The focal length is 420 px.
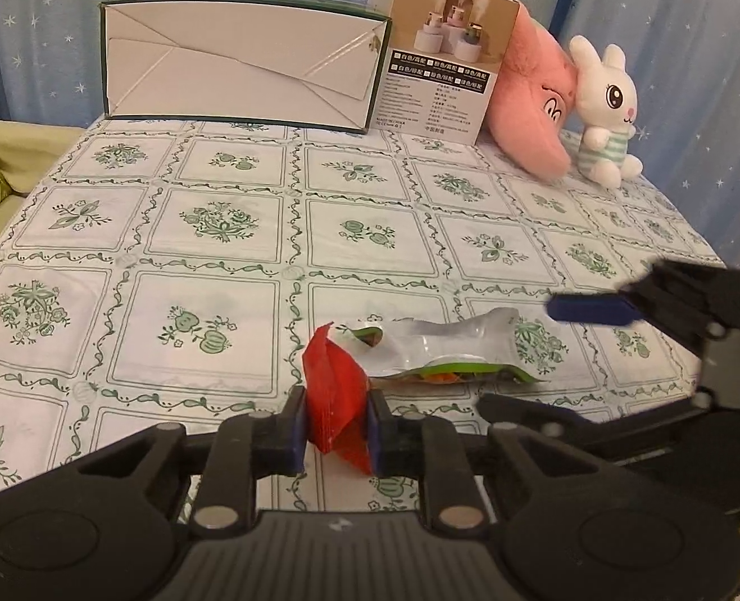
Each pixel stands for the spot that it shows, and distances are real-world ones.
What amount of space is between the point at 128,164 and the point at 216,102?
0.112 meters

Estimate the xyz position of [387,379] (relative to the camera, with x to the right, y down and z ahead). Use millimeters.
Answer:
(8, 35, 186)

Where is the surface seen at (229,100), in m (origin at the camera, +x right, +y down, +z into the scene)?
(-0.129, -0.189, 0.347)

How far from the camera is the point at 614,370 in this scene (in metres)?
0.252

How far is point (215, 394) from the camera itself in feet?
0.591

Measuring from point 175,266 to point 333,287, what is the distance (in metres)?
0.093

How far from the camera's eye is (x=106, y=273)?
0.679 feet

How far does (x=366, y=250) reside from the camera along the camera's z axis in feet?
0.887

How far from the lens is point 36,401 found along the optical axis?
146 millimetres

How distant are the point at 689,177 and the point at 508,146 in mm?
627

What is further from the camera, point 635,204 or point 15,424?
point 635,204

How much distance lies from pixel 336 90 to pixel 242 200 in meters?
0.162

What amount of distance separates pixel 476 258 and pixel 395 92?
0.697ft

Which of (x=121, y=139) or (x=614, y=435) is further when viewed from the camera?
(x=121, y=139)

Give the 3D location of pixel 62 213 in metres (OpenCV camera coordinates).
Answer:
(-0.210, -0.060, 0.229)

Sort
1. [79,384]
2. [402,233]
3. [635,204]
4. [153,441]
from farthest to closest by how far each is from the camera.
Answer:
1. [635,204]
2. [402,233]
3. [79,384]
4. [153,441]

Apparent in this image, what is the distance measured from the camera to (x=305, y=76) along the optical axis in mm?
346

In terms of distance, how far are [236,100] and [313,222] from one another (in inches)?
6.87

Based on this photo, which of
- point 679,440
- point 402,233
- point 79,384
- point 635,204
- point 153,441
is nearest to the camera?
point 153,441

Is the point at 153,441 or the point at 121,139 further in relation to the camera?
the point at 121,139

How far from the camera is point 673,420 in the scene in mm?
126

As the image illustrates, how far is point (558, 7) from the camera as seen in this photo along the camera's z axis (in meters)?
0.493

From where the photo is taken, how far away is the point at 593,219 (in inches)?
15.44
